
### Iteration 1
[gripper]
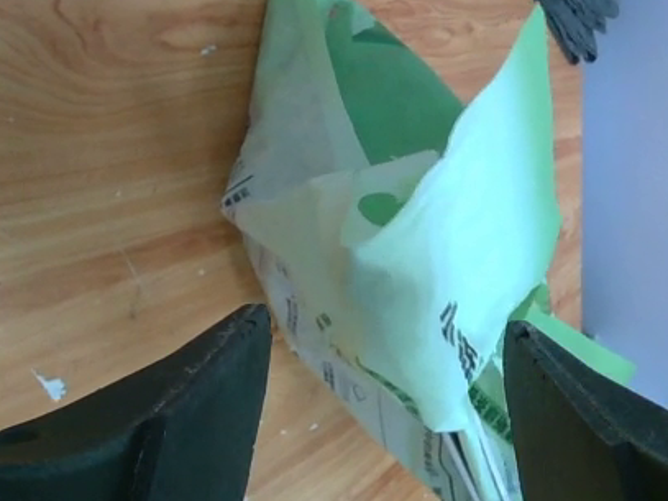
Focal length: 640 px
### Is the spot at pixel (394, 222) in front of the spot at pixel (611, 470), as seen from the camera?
nope

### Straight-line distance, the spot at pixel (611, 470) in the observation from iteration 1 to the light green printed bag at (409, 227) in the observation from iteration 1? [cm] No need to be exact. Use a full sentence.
The distance of the spot at pixel (611, 470) in the observation from iteration 1 from the light green printed bag at (409, 227) in the observation from iteration 1 is about 10 centimetres.


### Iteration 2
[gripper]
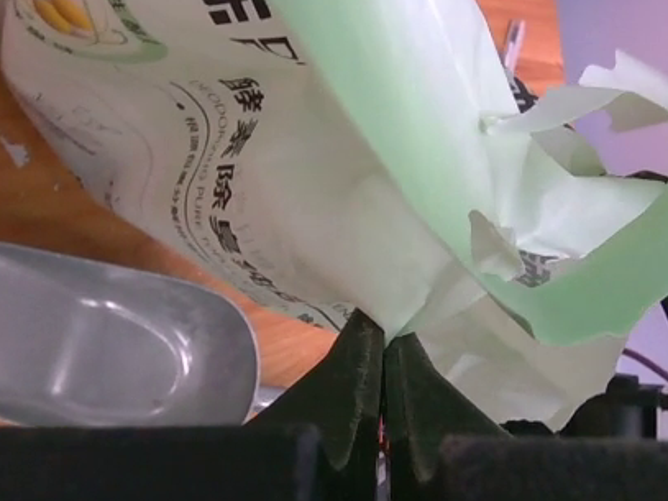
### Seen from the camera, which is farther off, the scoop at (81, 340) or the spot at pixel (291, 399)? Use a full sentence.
Comparing how far the scoop at (81, 340) and the spot at pixel (291, 399) are from the camera, the farther is the scoop at (81, 340).

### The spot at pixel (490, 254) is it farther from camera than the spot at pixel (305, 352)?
nope

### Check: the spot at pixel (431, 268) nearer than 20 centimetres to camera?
yep


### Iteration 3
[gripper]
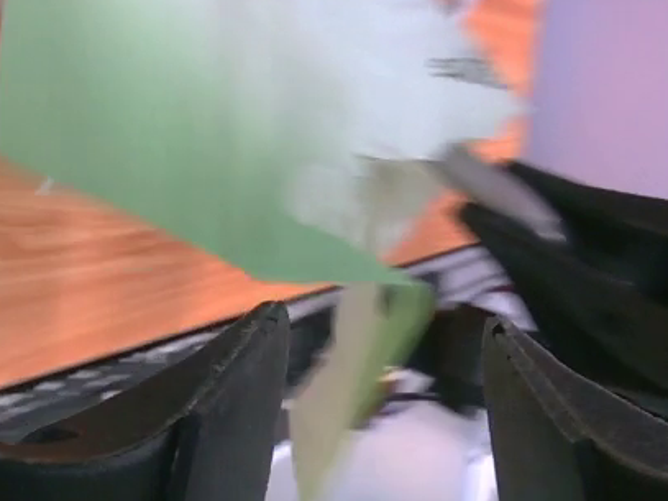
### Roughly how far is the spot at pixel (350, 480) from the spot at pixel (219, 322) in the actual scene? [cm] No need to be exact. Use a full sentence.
The segment joining the spot at pixel (350, 480) and the spot at pixel (219, 322) has a length of 26 centimetres.

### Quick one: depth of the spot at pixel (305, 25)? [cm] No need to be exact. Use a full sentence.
The picture puts the spot at pixel (305, 25) at a depth of 19 centimetres.

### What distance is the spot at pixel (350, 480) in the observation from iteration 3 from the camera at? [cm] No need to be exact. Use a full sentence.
The estimated depth of the spot at pixel (350, 480) in the observation from iteration 3 from the camera is 61 centimetres.


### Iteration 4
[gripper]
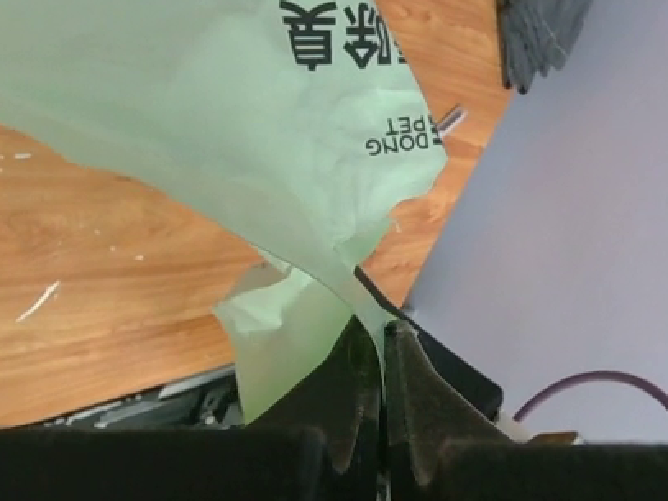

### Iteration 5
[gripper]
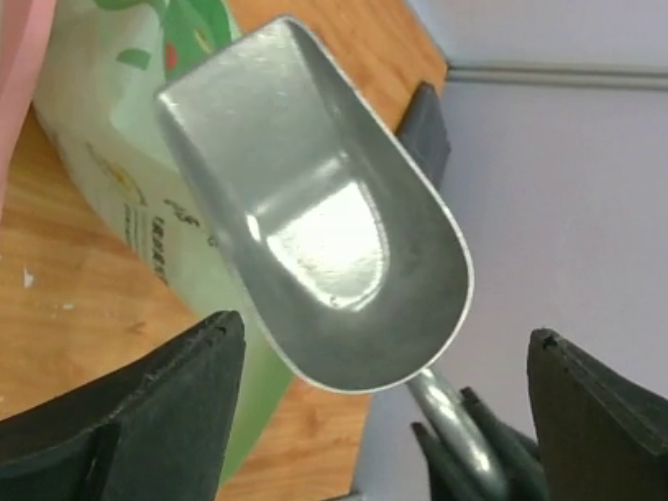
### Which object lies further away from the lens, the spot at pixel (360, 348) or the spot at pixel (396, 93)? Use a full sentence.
Comparing the spot at pixel (360, 348) with the spot at pixel (396, 93), the object at greater depth is the spot at pixel (396, 93).

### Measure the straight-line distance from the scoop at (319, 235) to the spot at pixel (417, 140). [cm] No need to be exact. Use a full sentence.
In the real scene, the scoop at (319, 235) and the spot at pixel (417, 140) are separated by 74 centimetres, point to point.

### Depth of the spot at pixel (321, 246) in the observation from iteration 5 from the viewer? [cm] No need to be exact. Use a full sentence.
The z-distance from the camera to the spot at pixel (321, 246) in the observation from iteration 5 is 25 centimetres.


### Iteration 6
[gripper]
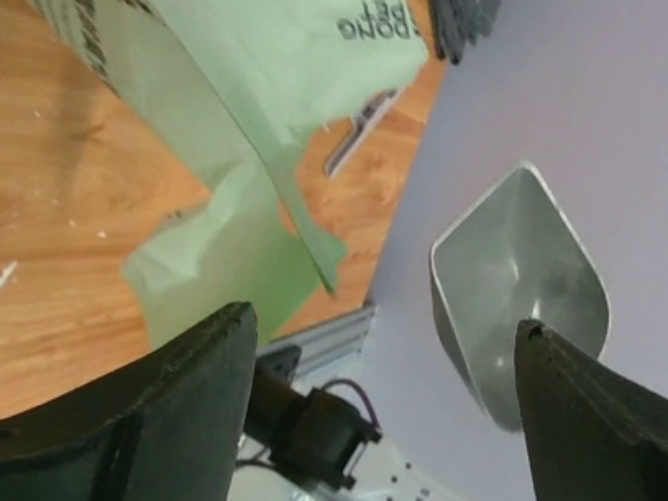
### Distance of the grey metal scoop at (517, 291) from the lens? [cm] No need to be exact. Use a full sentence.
The grey metal scoop at (517, 291) appears at a camera distance of 29 centimetres.

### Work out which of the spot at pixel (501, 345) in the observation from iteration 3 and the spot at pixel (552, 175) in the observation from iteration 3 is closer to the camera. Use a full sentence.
Depth-wise, of the spot at pixel (501, 345) in the observation from iteration 3 and the spot at pixel (552, 175) in the observation from iteration 3, the nearer is the spot at pixel (501, 345) in the observation from iteration 3.

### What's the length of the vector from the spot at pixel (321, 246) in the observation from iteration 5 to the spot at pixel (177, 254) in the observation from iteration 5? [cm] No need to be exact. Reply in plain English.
Straight-line distance, the spot at pixel (321, 246) in the observation from iteration 5 to the spot at pixel (177, 254) in the observation from iteration 5: 20 centimetres.

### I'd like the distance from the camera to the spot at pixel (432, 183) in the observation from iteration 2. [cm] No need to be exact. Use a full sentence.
Seen from the camera, the spot at pixel (432, 183) in the observation from iteration 2 lies at a depth of 12 centimetres.

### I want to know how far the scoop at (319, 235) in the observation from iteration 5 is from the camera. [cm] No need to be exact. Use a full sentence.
Measured from the camera, the scoop at (319, 235) in the observation from iteration 5 is 24 centimetres away.

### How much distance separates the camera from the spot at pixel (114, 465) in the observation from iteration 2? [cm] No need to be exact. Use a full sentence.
The range from the camera to the spot at pixel (114, 465) in the observation from iteration 2 is 3 centimetres.

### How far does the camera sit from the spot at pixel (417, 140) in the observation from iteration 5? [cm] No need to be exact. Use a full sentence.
The scene depth at the spot at pixel (417, 140) in the observation from iteration 5 is 95 centimetres.

